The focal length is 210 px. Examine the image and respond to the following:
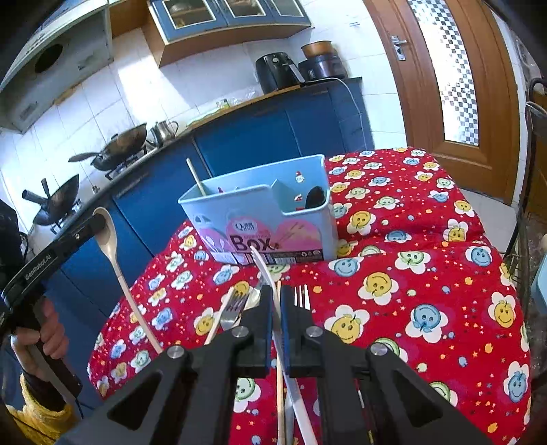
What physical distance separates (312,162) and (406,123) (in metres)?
1.361

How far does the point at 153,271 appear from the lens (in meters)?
0.361

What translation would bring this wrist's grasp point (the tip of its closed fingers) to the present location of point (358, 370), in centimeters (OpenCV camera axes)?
(2.9, 1.1, -7.0)

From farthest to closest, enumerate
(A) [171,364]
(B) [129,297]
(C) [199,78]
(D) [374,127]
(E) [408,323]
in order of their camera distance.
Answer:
1. (D) [374,127]
2. (C) [199,78]
3. (B) [129,297]
4. (E) [408,323]
5. (A) [171,364]

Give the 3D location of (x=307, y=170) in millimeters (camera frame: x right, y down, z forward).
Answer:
(39, -79, 238)

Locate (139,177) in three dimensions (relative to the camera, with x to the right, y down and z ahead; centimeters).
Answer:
(-49.0, -21.8, 62.6)

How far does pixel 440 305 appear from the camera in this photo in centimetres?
13.6

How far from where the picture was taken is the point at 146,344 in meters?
0.224

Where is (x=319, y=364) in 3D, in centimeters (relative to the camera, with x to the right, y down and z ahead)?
(1.6, 4.4, 6.3)

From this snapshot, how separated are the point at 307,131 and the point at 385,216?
0.925 m

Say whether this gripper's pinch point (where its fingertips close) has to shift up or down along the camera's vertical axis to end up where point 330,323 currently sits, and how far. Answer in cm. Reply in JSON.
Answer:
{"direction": "down", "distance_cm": 4.0}

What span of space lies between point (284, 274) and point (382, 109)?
1.507m

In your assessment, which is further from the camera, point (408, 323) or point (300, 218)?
point (300, 218)

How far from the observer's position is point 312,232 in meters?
0.222

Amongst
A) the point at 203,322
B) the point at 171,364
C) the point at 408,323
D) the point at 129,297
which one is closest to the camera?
the point at 171,364

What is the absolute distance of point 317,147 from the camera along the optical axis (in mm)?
1077

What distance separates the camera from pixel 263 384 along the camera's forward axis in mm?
148

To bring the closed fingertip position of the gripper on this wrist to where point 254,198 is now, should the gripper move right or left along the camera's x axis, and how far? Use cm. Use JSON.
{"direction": "left", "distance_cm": 2.1}

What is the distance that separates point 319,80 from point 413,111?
64.5 centimetres

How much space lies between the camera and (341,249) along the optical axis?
27.2 centimetres

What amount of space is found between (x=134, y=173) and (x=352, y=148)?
1.276m

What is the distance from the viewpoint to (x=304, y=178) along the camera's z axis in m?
0.246

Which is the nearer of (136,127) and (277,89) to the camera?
(136,127)

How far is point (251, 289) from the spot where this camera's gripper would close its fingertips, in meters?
0.122

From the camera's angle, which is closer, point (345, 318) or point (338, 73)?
point (345, 318)

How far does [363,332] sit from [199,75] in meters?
1.496

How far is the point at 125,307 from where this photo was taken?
30.2 centimetres
